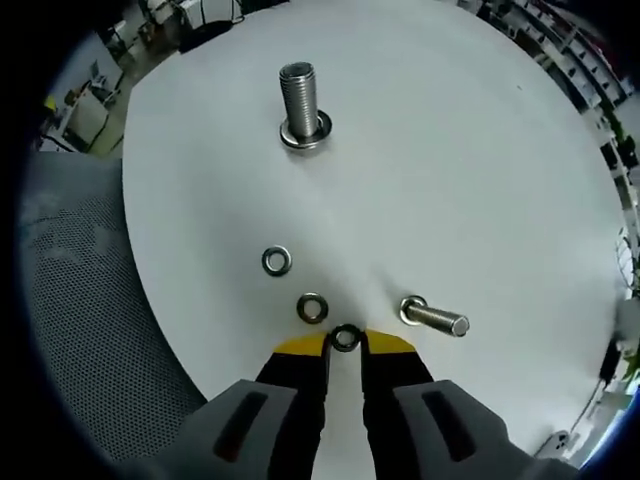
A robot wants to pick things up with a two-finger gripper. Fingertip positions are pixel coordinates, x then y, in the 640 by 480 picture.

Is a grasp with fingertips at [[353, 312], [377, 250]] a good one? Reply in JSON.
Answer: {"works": false, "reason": "misses"}

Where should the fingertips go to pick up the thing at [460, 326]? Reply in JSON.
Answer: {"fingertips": [[418, 345], [440, 288]]}

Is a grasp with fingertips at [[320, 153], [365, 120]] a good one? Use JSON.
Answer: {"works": false, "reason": "misses"}

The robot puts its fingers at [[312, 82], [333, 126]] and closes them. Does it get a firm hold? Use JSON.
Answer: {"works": true}

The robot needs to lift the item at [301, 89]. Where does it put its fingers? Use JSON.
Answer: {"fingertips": [[278, 122], [322, 93]]}

